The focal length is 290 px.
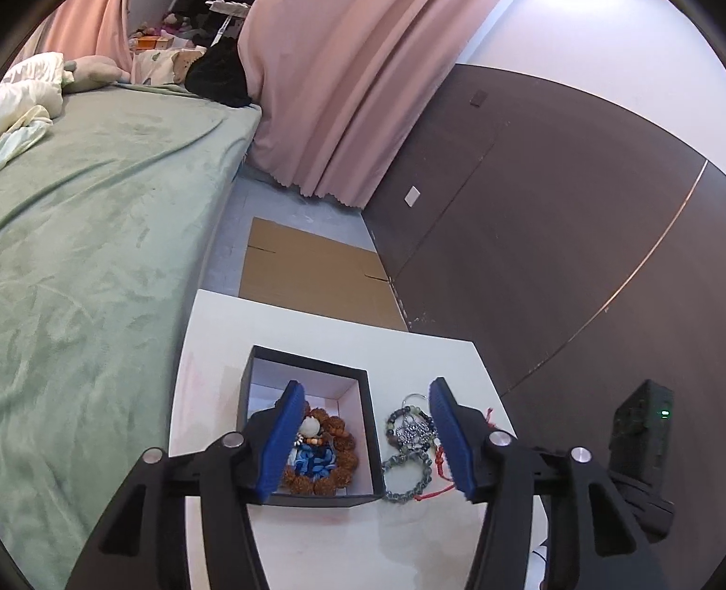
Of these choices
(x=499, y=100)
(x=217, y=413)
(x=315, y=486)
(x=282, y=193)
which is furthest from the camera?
(x=282, y=193)

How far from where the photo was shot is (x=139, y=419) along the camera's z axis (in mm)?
169

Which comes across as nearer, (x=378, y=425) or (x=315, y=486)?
(x=315, y=486)

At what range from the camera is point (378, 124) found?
1394mm

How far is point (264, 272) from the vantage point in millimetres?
1049

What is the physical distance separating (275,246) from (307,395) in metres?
1.030

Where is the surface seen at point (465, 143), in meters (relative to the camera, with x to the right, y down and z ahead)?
(0.453, -0.682, 1.109)

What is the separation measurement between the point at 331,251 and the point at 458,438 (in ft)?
4.362

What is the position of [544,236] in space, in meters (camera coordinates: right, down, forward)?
(0.543, -0.183, 0.733)

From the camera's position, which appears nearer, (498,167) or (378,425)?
(378,425)

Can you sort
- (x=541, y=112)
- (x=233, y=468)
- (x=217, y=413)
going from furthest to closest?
1. (x=541, y=112)
2. (x=217, y=413)
3. (x=233, y=468)

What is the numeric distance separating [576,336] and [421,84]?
1422 millimetres

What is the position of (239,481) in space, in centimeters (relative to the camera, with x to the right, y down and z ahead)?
(-3.3, 4.8, 5.9)

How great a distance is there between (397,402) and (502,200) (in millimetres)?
866

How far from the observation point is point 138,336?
21.8 centimetres

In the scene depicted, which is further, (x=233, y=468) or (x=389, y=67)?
(x=389, y=67)

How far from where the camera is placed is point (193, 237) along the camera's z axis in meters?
0.366

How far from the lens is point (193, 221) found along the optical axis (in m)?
0.384

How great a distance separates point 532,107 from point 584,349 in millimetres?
893

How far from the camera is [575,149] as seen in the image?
0.639 meters

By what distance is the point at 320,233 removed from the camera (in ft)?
4.779

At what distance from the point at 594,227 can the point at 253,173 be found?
65.36 inches

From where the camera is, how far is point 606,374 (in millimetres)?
491
